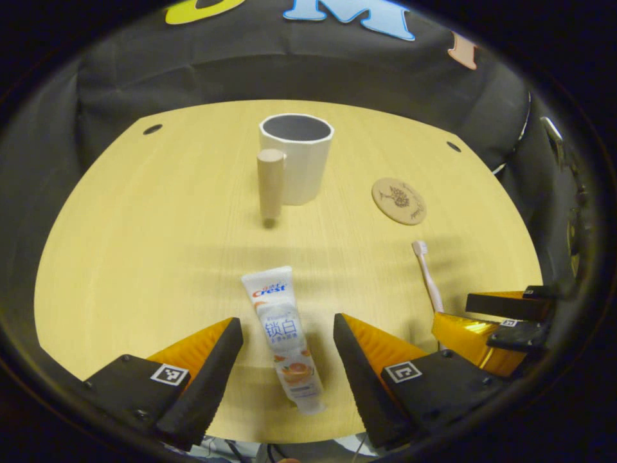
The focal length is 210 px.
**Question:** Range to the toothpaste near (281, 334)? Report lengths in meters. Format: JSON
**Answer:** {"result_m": 0.150}

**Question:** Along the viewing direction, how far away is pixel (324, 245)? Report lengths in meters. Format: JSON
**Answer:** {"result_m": 0.235}

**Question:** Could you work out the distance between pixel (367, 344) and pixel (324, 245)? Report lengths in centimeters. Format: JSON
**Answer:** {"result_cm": 14.8}

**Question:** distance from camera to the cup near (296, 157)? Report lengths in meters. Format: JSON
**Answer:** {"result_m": 0.202}

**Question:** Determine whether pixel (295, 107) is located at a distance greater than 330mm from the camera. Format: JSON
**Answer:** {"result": true}

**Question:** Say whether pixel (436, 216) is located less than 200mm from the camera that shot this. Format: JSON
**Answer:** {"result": false}

